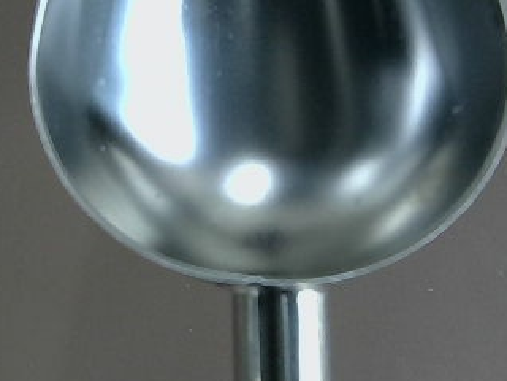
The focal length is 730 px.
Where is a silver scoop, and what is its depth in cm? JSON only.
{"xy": [274, 62], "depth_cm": 16.7}
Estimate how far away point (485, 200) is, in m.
0.338
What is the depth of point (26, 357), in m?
0.355
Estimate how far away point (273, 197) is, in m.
0.159
